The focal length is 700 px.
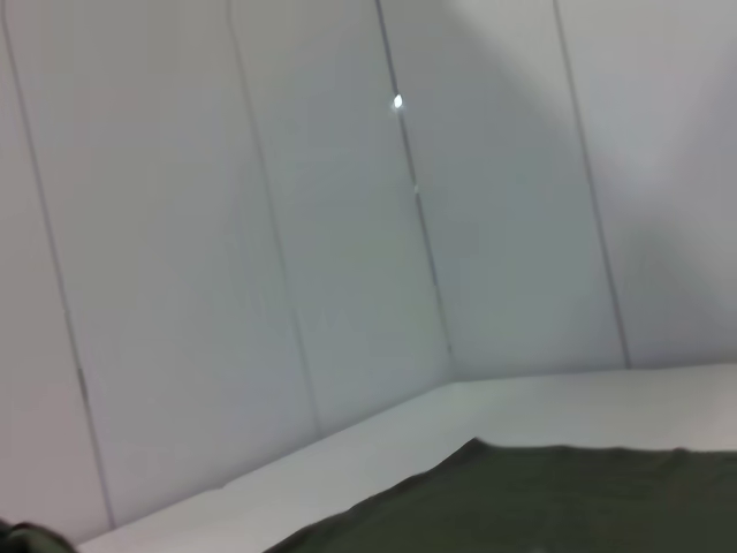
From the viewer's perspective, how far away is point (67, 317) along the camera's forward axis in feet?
3.013

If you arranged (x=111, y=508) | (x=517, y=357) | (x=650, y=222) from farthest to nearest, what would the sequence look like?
(x=517, y=357), (x=650, y=222), (x=111, y=508)

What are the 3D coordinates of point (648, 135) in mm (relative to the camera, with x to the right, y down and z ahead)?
(427, -224, 1096)

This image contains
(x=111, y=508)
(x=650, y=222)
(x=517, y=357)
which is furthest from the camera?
(x=517, y=357)

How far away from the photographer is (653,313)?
113.7 cm

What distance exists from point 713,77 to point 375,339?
69.7 cm

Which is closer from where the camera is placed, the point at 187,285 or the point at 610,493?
the point at 610,493

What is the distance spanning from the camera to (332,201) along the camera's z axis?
127.7 cm

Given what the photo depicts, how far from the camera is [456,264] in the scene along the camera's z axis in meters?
1.395

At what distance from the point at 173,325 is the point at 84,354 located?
13.3 centimetres

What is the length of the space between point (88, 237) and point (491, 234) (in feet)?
2.348

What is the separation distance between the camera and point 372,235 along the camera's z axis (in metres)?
1.339

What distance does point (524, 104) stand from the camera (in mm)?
1233

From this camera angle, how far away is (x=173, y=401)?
3.310 feet

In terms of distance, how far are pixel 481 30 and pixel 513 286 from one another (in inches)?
18.51

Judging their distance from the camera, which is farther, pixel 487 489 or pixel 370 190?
pixel 370 190

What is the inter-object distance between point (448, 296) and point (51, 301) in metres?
0.767

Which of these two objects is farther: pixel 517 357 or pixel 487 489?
pixel 517 357

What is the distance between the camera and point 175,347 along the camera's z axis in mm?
1021

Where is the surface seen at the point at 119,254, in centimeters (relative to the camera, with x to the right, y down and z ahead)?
(-35.7, -3.5, 98.1)

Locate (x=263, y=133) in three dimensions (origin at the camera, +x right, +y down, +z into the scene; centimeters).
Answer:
(-19.0, -24.8, 118.8)

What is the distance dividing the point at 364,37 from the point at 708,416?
95.6 cm

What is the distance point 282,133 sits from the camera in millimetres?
1217
